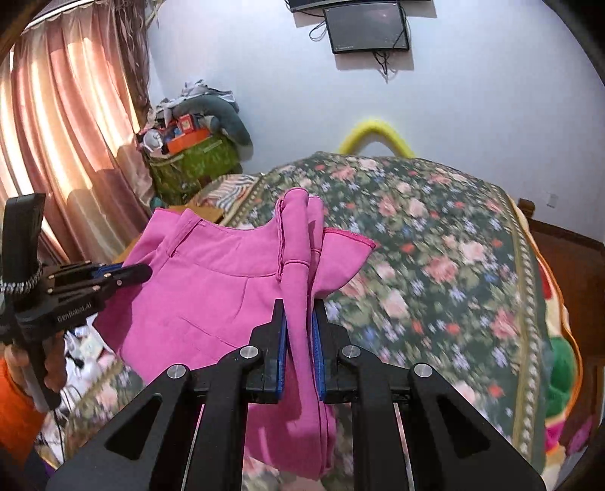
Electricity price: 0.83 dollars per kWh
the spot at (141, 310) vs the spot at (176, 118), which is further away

The spot at (176, 118).

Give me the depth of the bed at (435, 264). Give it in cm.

36.2 cm.

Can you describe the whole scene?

Black gripper jaws hold up a pink garment in front of a bed with a dark green floral cover. Another black gripper on the left, held by a person in an orange sleeve, is also at the garment. Behind them are shiny curtains, a pile of assorted items and a pale wall with a dark screen-like panel.

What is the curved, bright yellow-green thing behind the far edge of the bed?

It is a curved tube-like object, possibly a handle or the top of a chair.

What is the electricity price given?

0.83 dollars per kWh

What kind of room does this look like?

It looks like a bedroom with a large bed and curtains on the left.

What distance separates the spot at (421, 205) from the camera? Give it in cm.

45.8 cm.

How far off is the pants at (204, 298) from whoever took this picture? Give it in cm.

17.3 cm.

